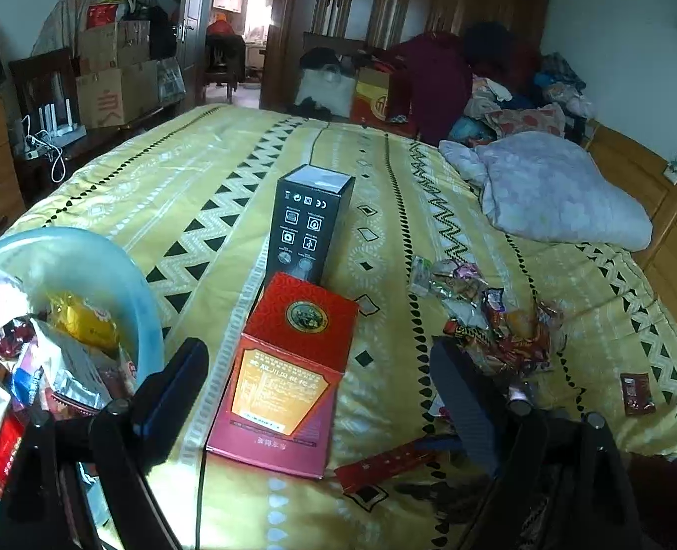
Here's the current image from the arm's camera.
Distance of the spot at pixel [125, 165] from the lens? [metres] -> around 0.593 m
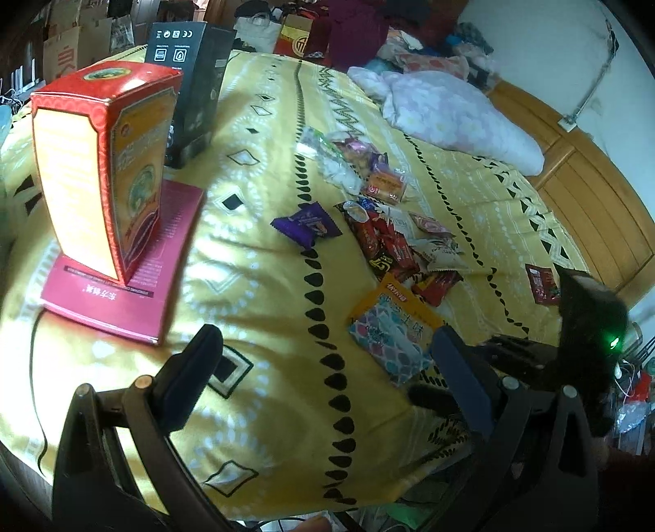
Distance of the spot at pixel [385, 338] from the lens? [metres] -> around 0.224 m
